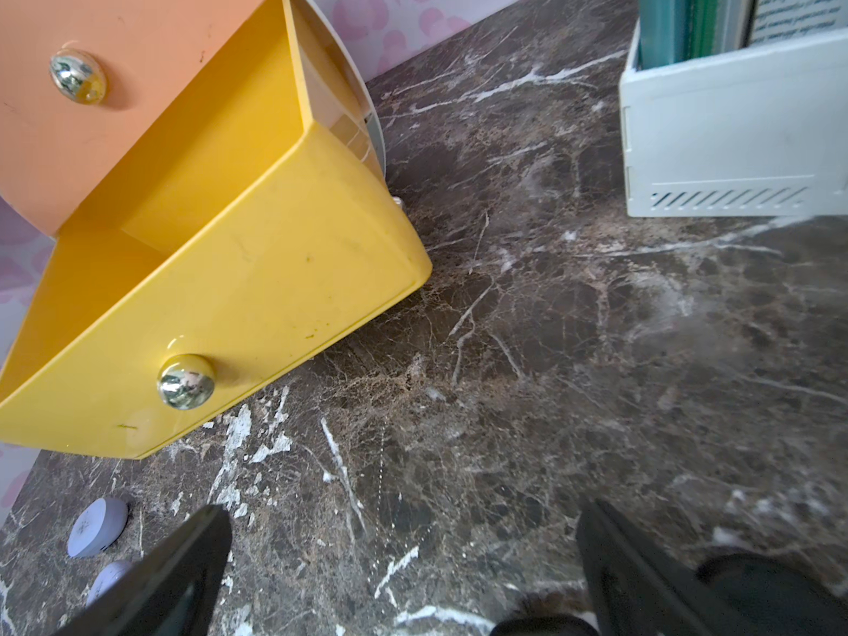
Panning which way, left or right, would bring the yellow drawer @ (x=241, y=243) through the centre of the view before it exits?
left
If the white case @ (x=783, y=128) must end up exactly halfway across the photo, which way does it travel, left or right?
left
